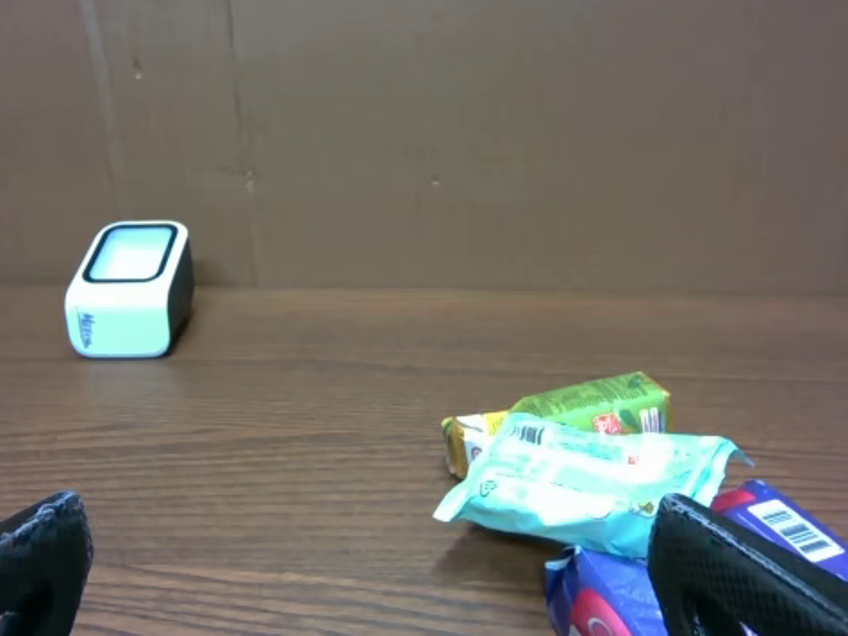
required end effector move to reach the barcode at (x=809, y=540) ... 192 mm to the right, 122 mm down, 115 mm forward.
